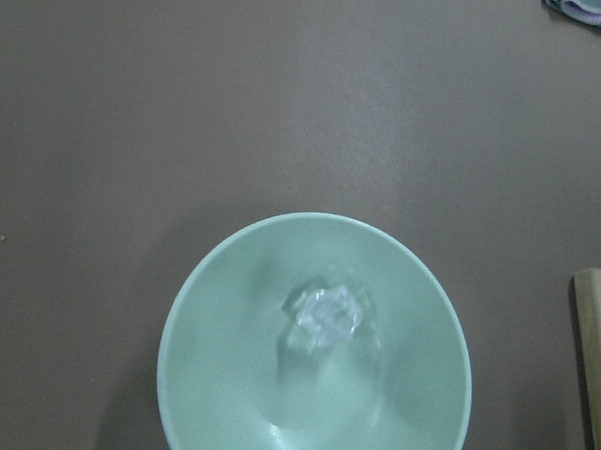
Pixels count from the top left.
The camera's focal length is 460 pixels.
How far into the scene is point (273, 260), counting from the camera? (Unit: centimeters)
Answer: 22.5 cm
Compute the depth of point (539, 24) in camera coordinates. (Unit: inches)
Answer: 15.3 in
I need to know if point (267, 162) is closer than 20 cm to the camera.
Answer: no
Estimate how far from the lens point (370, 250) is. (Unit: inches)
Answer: 8.8 in
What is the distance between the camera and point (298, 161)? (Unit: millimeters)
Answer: 289 mm
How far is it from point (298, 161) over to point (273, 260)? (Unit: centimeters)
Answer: 8.6 cm
